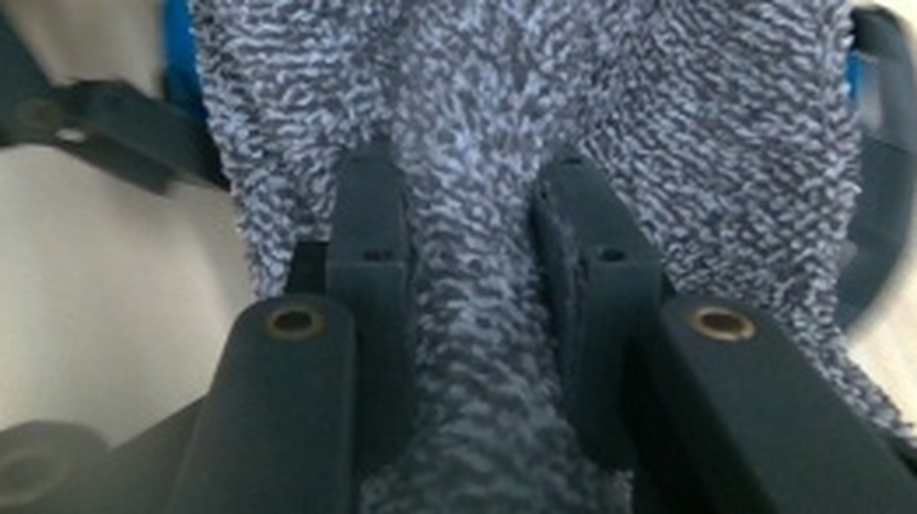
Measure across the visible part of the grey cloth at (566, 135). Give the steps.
Actual size ≈ 7.9 cm
Endpoints: (232, 185), (842, 94)
Apparent size = √((842 - 232)² + (185 - 94)²) = 617 px
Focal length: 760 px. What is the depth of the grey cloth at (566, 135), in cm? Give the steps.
Distance from the camera = focal length × actual size / apparent size = 760 × 7.9 / 617 = 9.7 cm
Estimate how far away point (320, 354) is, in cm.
6.4
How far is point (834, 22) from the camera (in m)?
0.100
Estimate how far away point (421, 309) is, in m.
0.085
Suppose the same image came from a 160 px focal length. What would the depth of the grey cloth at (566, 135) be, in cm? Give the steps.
Distance from the camera = focal length × actual size / apparent size = 160 × 7.9 / 617 = 2.0 cm
